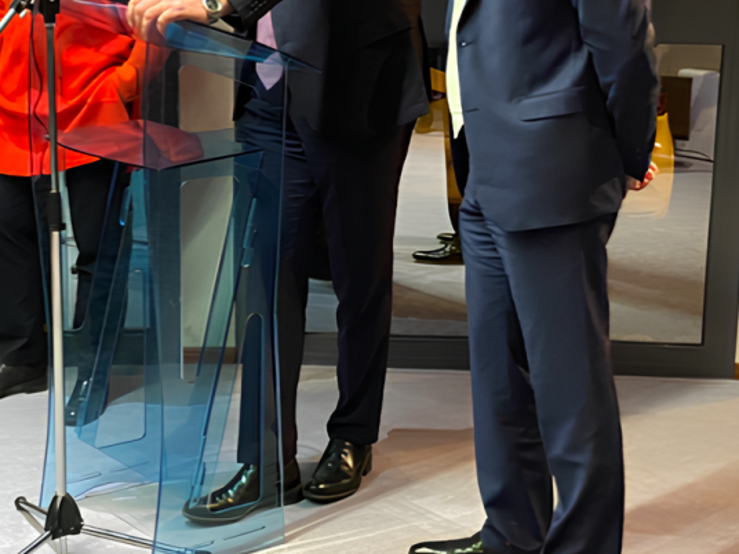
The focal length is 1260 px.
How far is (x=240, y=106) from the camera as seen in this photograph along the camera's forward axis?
2.67 m

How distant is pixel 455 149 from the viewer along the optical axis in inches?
95.2

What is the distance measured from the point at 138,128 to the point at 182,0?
1.27 ft

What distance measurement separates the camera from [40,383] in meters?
3.48

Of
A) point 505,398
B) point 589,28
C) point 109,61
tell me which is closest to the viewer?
point 589,28

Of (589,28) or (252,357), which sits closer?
(589,28)

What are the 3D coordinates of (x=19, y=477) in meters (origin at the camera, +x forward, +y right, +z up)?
(2.92, -0.81, -0.46)

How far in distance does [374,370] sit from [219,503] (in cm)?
48

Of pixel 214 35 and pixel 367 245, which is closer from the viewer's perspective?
pixel 214 35

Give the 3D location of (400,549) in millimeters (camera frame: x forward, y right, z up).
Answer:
(2678, 60, -557)

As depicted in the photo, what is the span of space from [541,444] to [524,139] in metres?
0.67

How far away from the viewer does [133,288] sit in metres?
2.59

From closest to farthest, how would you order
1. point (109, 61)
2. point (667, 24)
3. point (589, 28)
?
1. point (589, 28)
2. point (109, 61)
3. point (667, 24)

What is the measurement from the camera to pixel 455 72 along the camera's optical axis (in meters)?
2.30

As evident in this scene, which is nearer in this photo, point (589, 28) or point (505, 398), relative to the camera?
point (589, 28)

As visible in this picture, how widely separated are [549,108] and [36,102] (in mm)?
1276

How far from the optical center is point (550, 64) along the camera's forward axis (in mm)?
2151

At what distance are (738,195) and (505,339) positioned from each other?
4.93 ft

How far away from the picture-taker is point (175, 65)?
236cm

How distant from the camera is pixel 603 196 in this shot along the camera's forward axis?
218 cm

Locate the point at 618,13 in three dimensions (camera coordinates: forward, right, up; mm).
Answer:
(2049, 405, 432)

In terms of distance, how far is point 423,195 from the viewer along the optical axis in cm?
415

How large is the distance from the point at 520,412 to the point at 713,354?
148cm
